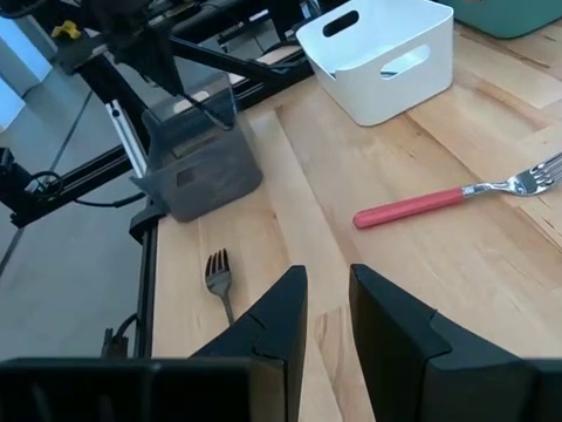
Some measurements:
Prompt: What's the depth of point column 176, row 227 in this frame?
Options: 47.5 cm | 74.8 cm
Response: 47.5 cm

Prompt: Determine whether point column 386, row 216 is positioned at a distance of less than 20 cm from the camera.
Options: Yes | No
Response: No

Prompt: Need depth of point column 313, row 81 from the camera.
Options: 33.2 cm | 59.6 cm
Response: 59.6 cm

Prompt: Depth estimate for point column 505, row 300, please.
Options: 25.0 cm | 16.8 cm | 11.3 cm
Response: 25.0 cm

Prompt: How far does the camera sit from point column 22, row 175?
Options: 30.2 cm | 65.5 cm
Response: 65.5 cm

